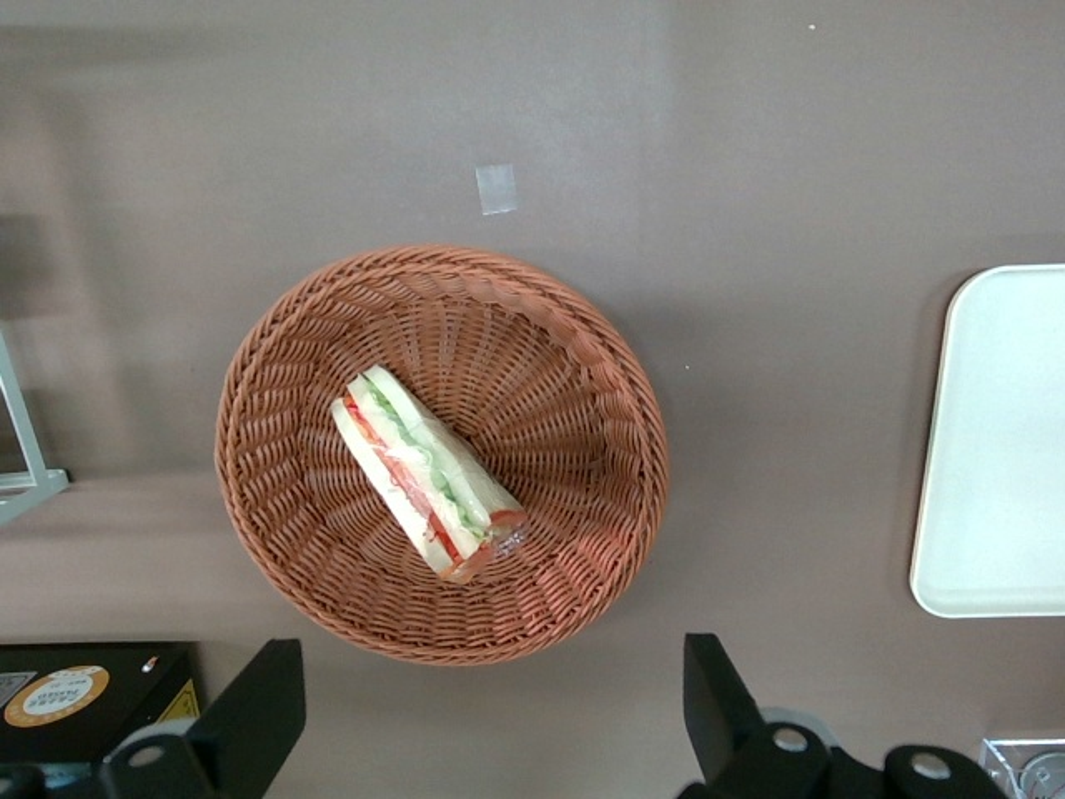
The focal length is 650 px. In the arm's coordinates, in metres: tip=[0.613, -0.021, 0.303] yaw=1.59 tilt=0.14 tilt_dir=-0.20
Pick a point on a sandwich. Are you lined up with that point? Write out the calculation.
Sandwich: pixel (428, 473)
Going straight down, the gripper lands at: (529, 359)
Error right in the picture ≈ -0.056 m
Error up in the picture ≈ -0.048 m
Picture right, in the arm's axes = (cos(yaw), sin(yaw)) = (cos(1.59), sin(1.59)) = (-0.019, 1.000)
Picture up, in the arm's axes = (-sin(yaw), cos(yaw)) = (-1.000, -0.019)
Move = error right * picture right + error up * picture up = -0.056 * (-0.019, 1.000) + (-0.048) * (-1.000, -0.019) = (0.049, -0.055) m
Target = tip + move = (0.613, -0.021) + (0.049, -0.055) = (0.662, -0.076) m
Distance to move = sqrt(0.049^2 + (-0.055)^2) = 0.074 m
Lined up (within 0.02 m)? 0.074 >= 0.02, so no
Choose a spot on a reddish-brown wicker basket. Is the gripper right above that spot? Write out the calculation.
Reddish-brown wicker basket: pixel (566, 365)
Going straight down, the gripper lands at: (529, 359)
Error right in the picture ≈ 0.026 m
Error up in the picture ≈ -0.004 m
Picture right, in the arm's axes = (cos(yaw), sin(yaw)) = (cos(1.59), sin(1.59)) = (-0.019, 1.000)
Picture up, in the arm's axes = (-sin(yaw), cos(yaw)) = (-1.000, -0.019)
Move = error right * picture right + error up * picture up = 0.026 * (-0.019, 1.000) + (-0.004) * (-1.000, -0.019) = (0.004, 0.026) m
Target = tip + move = (0.613, -0.021) + (0.004, 0.026) = (0.617, 0.005) m
Distance to move = sqrt(0.004^2 + 0.026^2) = 0.026 m
Lined up (within 0.02 m)? 0.026 >= 0.02, so no
